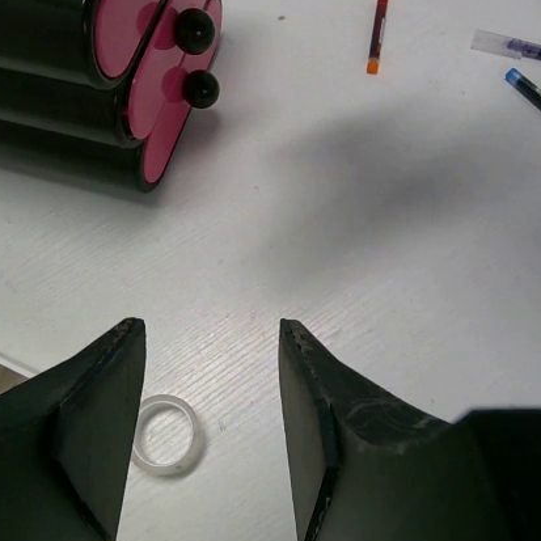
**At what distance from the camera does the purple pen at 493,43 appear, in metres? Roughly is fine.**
0.46 m

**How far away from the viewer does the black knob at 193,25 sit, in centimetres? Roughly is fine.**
35 cm

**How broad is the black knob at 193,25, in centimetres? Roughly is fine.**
3 cm

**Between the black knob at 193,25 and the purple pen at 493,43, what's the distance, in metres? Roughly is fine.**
0.28 m

